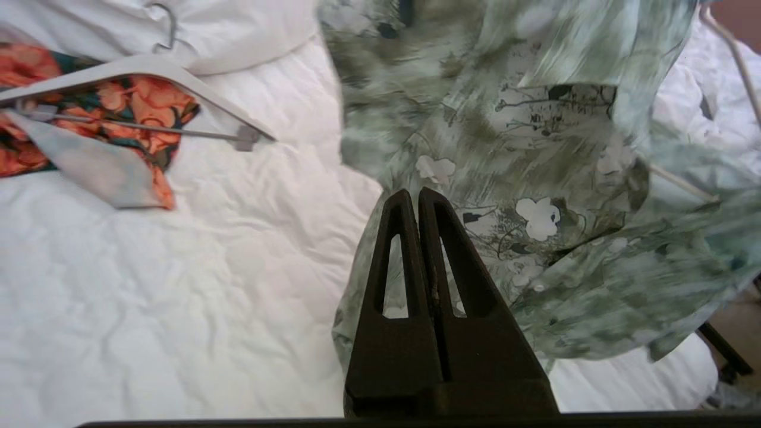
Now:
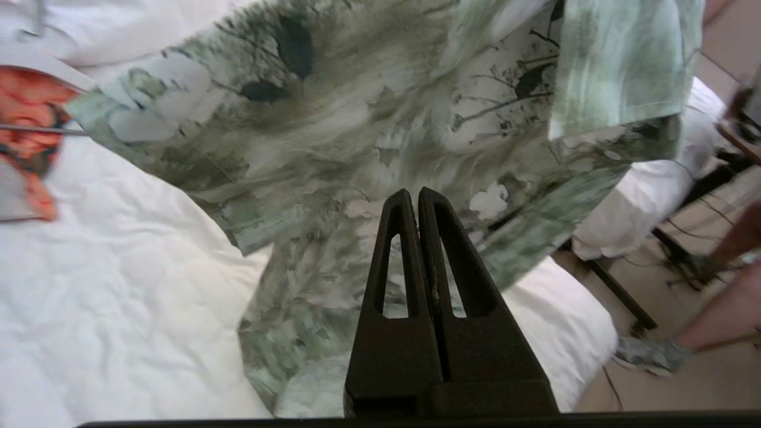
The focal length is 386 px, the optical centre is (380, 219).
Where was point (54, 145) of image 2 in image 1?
[175, 143]
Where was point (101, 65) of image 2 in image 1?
[215, 75]
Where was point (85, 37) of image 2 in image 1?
[205, 49]
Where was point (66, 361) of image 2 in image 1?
[179, 337]
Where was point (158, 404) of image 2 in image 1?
[255, 386]
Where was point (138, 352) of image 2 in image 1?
[239, 335]
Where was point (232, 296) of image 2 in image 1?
[323, 293]
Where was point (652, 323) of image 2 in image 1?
[746, 368]
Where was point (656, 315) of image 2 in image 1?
[752, 360]
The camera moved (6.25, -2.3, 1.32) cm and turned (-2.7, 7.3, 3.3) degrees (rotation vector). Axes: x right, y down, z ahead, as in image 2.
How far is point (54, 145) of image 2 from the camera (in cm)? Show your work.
In image 1: (175, 143)
Lens distortion: small
Without the rotation = (175, 143) rotated by (2.7, -7.3, -3.3) degrees = (99, 131)
Shift in x = 99 - 54 = 45 px
Pixels from centre = 99 - 380 = -281 px
Depth = (focal length * move right - pixels from centre * move ahead) / shift = (386 * 6.25 - (-281) * 1.32) / 45 = (2412.5 - (-370.92)) / 45 = 2783.42 / 45 = 61.9 cm
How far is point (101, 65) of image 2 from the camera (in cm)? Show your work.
In image 1: (215, 75)
Lens distortion: small
Without the rotation = (215, 75) rotated by (2.7, -7.3, -3.3) degrees = (140, 55)
Shift in x = 140 - 101 = 39 px
Pixels from centre = 140 - 380 = -240 px
Depth = (focal length * move right - pixels from centre * move ahead) / shift = (386 * 6.25 - (-240) * 1.32) / 39 = (2412.5 - (-316.8)) / 39 = 2729.3 / 39 = 70.0 cm
